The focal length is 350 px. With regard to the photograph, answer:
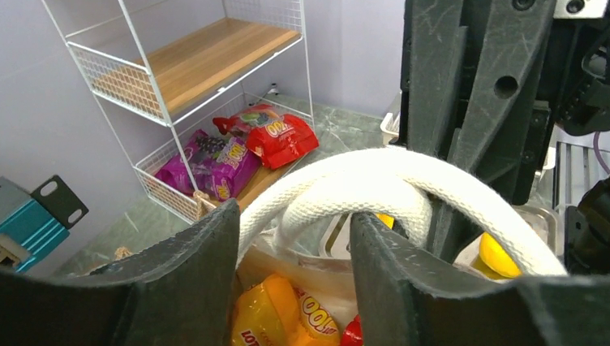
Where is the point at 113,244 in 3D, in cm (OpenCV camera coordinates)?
(-33.6, 12.6, 61.8)

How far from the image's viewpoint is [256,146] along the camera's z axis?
0.661 metres

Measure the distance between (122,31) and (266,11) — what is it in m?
0.376

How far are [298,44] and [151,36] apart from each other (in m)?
0.387

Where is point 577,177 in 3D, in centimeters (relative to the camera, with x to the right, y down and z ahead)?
(51.5, 0.9, 64.6)

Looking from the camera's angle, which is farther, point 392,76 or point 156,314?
point 392,76

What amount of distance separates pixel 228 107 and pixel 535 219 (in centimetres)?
65.6

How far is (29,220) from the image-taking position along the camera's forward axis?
9.28 inches

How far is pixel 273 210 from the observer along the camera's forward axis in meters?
0.150

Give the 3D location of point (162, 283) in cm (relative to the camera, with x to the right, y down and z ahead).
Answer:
(-3.0, 2.3, 7.4)

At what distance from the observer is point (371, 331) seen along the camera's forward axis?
0.338ft

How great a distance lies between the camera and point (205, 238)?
4.05 inches

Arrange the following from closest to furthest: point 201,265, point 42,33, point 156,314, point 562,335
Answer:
point 562,335 < point 156,314 < point 201,265 < point 42,33

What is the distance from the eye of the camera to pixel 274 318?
36.3 cm

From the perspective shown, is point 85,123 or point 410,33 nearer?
point 410,33

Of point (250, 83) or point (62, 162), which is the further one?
point (250, 83)

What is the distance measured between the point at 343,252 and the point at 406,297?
0.517 m

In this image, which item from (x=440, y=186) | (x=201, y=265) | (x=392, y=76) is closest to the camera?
(x=201, y=265)

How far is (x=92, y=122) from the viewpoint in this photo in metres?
0.560

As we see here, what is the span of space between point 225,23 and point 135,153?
11.69 inches

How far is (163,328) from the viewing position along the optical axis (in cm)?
7.4

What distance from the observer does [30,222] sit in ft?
0.774

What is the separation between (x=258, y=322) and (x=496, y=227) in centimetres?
30.2
